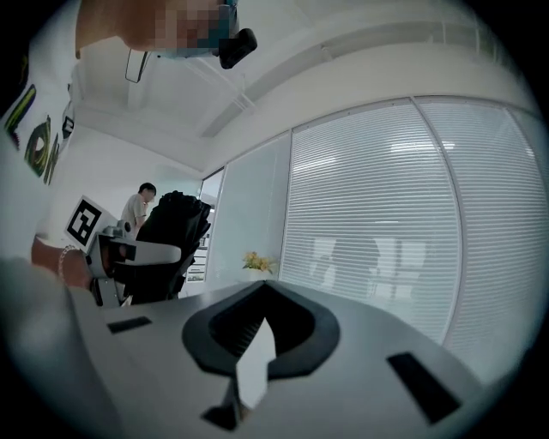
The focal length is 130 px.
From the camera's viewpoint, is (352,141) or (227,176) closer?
(352,141)

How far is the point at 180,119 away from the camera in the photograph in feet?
6.670

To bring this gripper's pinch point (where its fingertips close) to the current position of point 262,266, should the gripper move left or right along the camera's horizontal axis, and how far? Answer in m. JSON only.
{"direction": "left", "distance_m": 0.061}

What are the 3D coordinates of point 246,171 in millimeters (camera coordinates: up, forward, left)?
(554, 1507, 338)

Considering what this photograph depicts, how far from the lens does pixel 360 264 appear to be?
0.639m

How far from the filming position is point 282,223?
1032mm

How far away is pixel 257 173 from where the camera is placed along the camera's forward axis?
1.369m

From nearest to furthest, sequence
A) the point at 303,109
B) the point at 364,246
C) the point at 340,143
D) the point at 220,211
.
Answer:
the point at 364,246
the point at 340,143
the point at 303,109
the point at 220,211

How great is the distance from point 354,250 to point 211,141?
353.9 centimetres

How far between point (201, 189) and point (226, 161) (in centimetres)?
104.1

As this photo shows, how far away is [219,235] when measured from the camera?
157.3 cm

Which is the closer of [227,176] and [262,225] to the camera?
[262,225]

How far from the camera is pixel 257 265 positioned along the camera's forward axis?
744 millimetres

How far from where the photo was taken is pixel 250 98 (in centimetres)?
179.7

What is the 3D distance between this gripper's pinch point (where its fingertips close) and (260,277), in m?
0.737

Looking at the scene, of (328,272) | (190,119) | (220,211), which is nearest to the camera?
(328,272)

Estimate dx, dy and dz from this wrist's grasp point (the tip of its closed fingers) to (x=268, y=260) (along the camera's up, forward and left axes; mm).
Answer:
(-225, 709, 29)

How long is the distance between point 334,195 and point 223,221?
130.8cm

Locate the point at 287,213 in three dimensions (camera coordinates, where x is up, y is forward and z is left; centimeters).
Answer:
(3.5, 102.1, -10.6)

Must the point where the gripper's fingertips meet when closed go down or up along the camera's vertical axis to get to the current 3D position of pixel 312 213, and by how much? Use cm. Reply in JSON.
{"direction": "up", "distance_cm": 8.4}

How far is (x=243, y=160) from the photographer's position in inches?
63.97

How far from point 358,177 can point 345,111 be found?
0.677m

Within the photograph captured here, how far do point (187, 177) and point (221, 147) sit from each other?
96.1 cm

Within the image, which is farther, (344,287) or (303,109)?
(303,109)

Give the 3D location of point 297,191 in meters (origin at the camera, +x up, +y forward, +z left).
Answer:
(0.206, 1.009, -0.181)

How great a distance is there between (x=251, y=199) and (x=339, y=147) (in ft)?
3.062

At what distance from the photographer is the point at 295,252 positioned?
904mm
